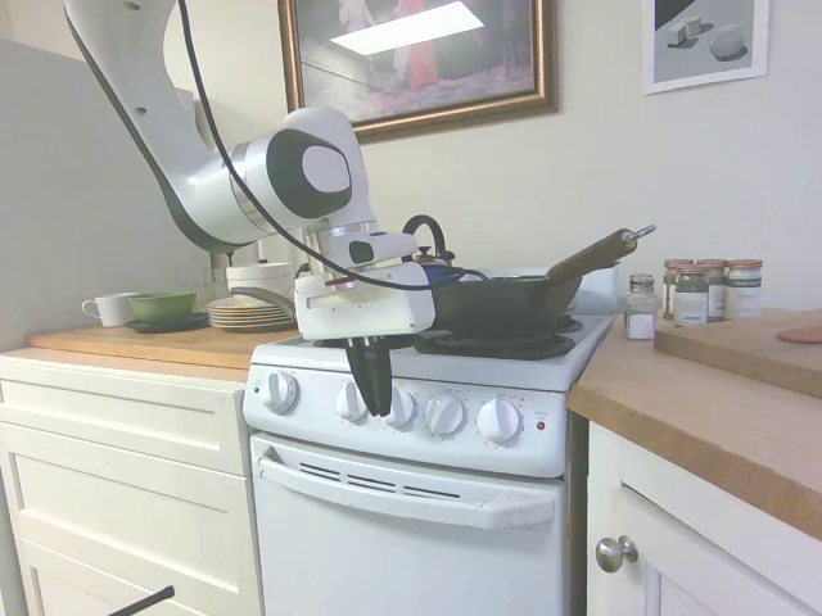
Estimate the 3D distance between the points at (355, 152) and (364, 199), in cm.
5.2
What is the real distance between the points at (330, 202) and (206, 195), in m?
0.120
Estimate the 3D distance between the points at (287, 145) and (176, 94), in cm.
13.4
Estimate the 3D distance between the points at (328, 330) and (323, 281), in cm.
6.0
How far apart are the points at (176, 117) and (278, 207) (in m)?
0.140
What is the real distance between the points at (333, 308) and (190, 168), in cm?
21.1
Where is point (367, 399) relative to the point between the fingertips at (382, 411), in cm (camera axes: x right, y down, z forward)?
-1.7, -1.5, -0.5
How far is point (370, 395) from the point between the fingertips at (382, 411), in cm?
2.6
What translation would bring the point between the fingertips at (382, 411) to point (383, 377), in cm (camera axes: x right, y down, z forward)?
0.2, -4.2, -1.6
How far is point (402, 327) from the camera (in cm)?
53.8
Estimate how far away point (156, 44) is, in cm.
44.7
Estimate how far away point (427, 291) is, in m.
0.544
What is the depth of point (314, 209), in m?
0.478
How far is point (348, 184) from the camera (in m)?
0.515
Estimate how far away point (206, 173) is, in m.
0.493
